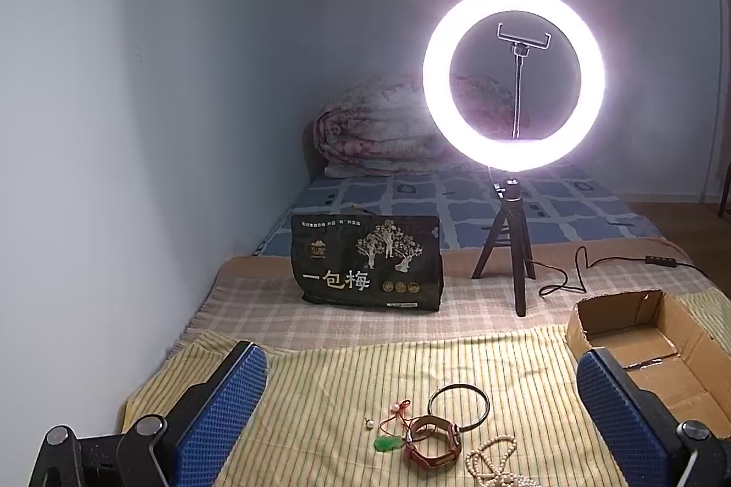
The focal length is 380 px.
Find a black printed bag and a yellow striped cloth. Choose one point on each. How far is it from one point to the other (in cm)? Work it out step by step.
Black printed bag: pixel (366, 271), depth ~ 57.1 cm
Yellow striped cloth: pixel (319, 393), depth ~ 42.8 cm
Gap in the image plane ~ 14.9 cm
Depth gap = 57.1 - 42.8 = 14.3 cm
Total distance = sqrt(gap in the image plane**2 + depth gap**2) = sqrt(14.9**2 + 14.3**2) = 20.7 cm
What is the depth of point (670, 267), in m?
0.640
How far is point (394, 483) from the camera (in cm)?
31.6
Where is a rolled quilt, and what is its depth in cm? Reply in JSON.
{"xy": [380, 130], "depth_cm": 123.3}
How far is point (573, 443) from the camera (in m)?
0.338
